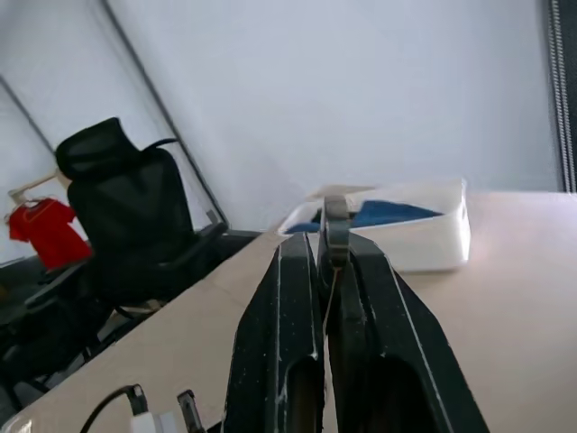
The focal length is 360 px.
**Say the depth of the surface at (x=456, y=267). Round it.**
Its depth is about 44 cm.

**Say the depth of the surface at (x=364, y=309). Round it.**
Its depth is about 6 cm.

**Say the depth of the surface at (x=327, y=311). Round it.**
Its depth is about 7 cm.

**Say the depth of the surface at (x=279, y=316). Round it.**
Its depth is about 6 cm.

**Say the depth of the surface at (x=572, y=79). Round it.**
Its depth is about 57 cm.

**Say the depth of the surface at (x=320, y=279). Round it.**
Its depth is about 7 cm.

